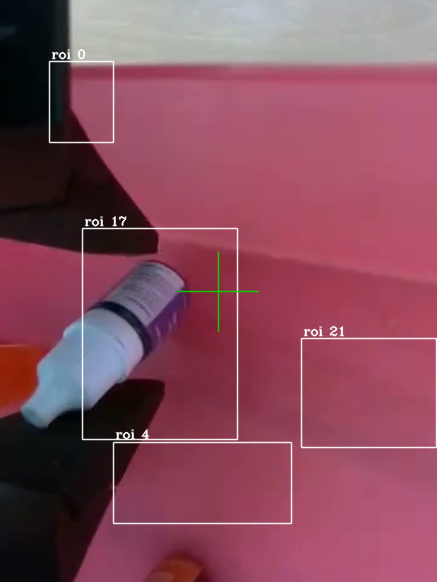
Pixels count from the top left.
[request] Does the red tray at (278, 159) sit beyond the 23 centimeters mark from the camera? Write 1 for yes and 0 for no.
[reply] 0
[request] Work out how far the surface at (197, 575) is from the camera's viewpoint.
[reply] about 9.5 centimeters
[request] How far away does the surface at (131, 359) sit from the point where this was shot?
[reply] about 8.4 centimeters
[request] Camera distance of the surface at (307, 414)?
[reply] about 9.3 centimeters
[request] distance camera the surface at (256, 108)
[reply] about 10.4 centimeters
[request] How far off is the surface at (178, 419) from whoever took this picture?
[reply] about 10.3 centimeters
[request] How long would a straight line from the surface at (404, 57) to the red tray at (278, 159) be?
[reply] about 3.9 centimeters
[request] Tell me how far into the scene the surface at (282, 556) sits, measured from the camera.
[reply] about 9.3 centimeters
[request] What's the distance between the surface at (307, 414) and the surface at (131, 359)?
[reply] about 4.3 centimeters
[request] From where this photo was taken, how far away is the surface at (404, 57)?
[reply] about 9.5 centimeters
